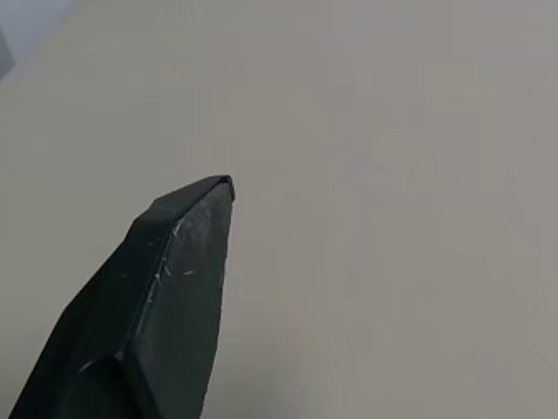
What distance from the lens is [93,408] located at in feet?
0.273

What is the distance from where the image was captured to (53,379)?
0.265 feet

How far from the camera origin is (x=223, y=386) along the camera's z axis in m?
0.237

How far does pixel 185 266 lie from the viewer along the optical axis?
0.104 meters

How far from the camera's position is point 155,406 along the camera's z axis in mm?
89

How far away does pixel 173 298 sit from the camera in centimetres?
9.9

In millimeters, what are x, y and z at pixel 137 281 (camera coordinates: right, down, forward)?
(-19, 10, 93)

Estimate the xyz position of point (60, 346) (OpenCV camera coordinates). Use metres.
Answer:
(-0.026, 0.017, 0.086)

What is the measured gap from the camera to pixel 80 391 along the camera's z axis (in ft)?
0.266

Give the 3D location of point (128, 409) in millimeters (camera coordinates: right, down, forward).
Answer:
(-19, 25, 89)

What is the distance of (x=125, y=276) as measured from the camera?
0.095 meters

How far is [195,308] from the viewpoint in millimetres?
106
